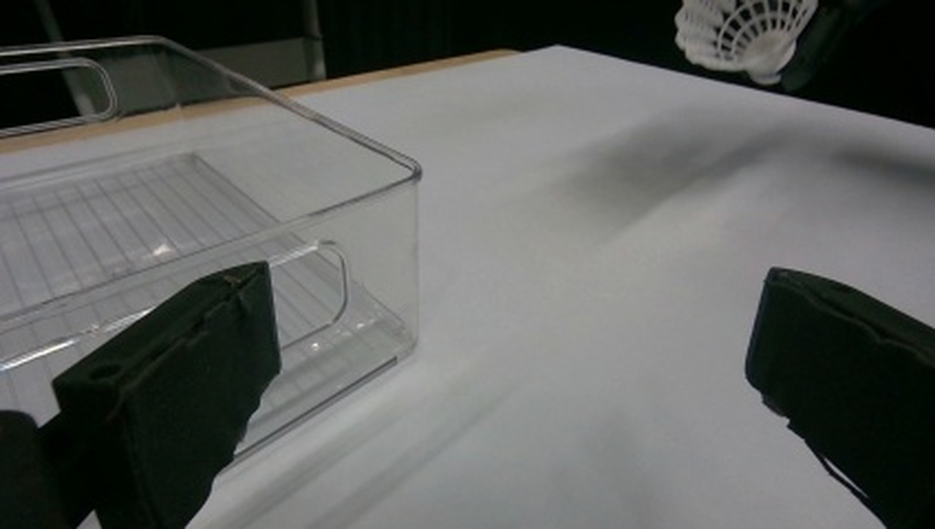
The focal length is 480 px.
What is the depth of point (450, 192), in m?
0.31
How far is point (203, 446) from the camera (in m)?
0.07
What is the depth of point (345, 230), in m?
0.14
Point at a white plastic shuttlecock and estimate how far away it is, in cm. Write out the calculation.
Pixel: (737, 34)
Opposite edges: (678, 41), (794, 41)
Size in the image = 794 - 678 = 116 px
True size: about 6.1 cm
Distance from the camera = focal length * true size / size in the image = 480 * 6.1 / 116 = 25.2 cm
